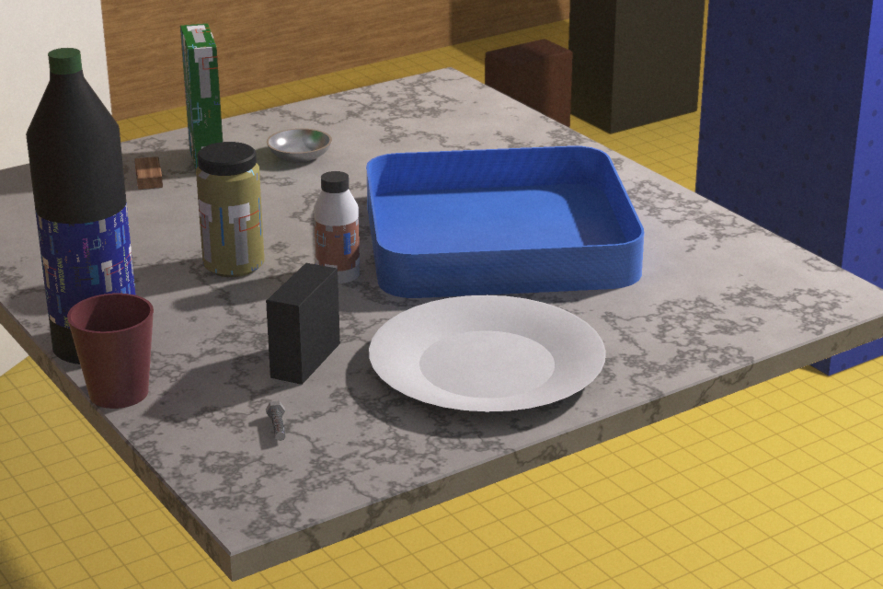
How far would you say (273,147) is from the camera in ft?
7.099

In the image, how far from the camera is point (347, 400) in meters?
1.632

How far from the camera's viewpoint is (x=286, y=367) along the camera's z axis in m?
1.656

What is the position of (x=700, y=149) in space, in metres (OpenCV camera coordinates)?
(0.507, -0.283, 3.322)

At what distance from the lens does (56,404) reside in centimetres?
310.0

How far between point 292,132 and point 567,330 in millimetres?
615

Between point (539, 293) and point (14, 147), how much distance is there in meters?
1.562

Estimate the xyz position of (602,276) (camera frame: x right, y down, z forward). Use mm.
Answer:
(173, -19, 1830)

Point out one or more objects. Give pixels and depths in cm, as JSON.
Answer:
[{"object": "box", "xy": [303, 323], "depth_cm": 163.4}, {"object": "bottle", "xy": [337, 226], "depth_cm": 182.0}]

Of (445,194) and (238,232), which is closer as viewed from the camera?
(238,232)

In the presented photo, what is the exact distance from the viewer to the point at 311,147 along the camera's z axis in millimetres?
2182

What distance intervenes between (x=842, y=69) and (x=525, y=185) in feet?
3.549

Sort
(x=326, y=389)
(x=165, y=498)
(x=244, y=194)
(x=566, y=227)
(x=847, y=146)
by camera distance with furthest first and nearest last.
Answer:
(x=847, y=146)
(x=566, y=227)
(x=244, y=194)
(x=326, y=389)
(x=165, y=498)

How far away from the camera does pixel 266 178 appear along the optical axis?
2.107 meters

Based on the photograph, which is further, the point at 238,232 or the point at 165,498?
the point at 238,232

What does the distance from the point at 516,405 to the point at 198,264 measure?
1.561 feet

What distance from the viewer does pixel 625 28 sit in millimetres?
4138

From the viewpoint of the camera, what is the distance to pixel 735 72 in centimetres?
317.8
